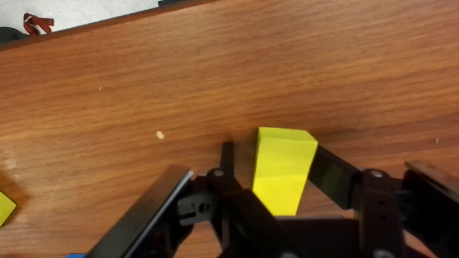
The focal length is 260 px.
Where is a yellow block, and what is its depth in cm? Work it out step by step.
Position in the image: (287, 145)
Endpoints: (255, 169), (307, 174)
Size in the image = sqrt((307 - 255)^2 + (174 - 169)^2) = 52 px
Real size: about 3.0 cm
Distance = focal length * real size / size in the image = 260 * 3.0 / 52 = 15.0 cm
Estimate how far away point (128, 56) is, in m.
0.17
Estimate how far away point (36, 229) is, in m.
0.20
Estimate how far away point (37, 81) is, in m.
0.18
